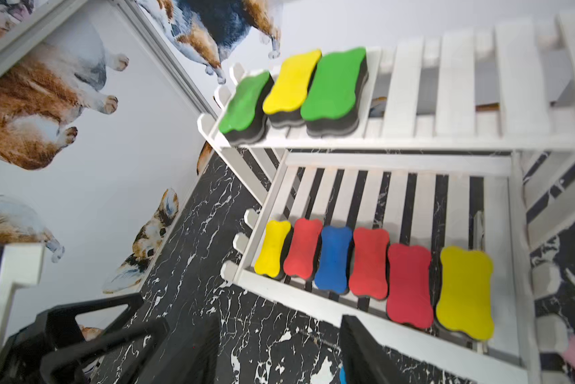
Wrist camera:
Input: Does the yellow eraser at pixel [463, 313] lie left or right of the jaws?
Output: right
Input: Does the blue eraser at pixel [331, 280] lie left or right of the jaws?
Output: right
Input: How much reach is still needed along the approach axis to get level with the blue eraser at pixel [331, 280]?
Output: 12.2 cm
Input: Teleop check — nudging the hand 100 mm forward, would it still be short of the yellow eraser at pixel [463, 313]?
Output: no
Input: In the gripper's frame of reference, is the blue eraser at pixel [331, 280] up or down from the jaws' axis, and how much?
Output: down by 9.7 cm
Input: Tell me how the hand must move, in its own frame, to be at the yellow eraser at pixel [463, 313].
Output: right by 15.1 cm, down by 8.0 cm, forward by 7.0 cm
